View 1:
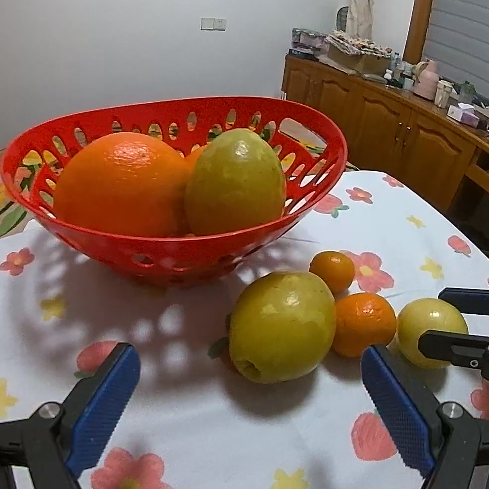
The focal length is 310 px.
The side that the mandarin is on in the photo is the left.
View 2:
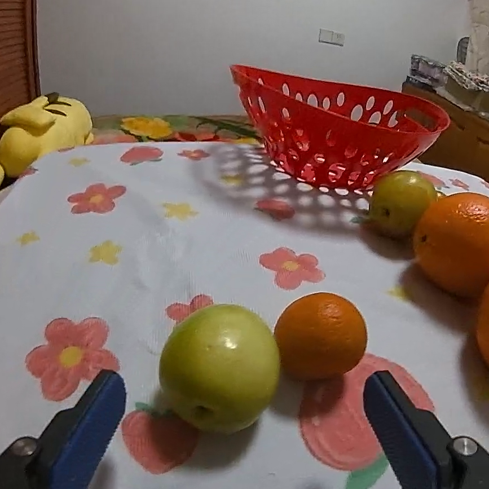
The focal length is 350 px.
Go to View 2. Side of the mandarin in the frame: right.
